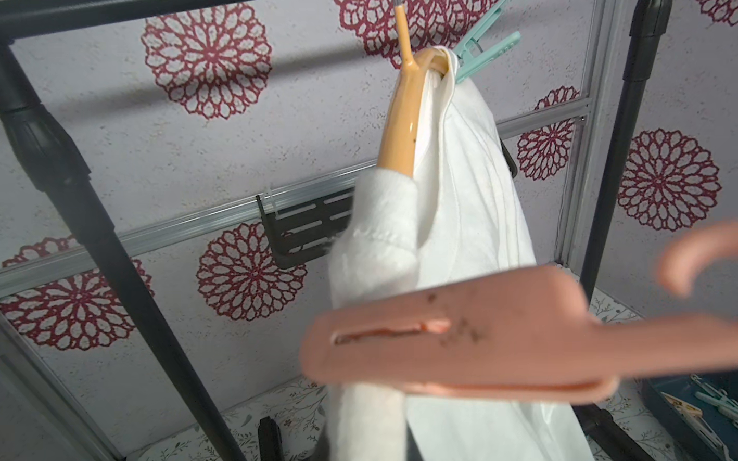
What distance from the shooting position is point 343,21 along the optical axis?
53.1 cm

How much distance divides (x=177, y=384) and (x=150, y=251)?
0.31m

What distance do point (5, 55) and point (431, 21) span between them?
0.54m

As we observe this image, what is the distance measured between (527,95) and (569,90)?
12.1 cm

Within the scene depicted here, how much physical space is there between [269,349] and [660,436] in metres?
0.74

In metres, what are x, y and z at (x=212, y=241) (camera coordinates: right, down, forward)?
(-0.273, 0.019, 0.613)

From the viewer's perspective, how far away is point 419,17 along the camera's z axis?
0.58 meters

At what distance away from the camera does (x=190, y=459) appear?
2.242 ft

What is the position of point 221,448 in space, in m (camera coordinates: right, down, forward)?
(-0.167, 0.232, 0.396)

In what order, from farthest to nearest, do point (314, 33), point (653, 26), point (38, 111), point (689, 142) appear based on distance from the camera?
point (689, 142) → point (314, 33) → point (653, 26) → point (38, 111)

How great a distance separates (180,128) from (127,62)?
0.10 m

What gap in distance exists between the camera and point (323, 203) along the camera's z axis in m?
0.61

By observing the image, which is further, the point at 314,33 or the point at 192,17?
the point at 314,33

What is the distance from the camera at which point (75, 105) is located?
0.47 metres

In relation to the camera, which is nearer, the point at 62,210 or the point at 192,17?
the point at 62,210

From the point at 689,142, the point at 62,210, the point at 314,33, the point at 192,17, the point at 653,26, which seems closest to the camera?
the point at 62,210

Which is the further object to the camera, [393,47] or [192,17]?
[393,47]

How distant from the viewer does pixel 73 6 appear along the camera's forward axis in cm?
21.0

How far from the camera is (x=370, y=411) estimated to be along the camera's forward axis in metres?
0.07

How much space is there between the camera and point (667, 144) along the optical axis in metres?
0.70

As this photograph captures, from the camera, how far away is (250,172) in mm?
580

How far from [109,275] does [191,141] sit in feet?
1.00

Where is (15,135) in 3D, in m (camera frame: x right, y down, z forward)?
(-0.220, -0.055, 0.220)
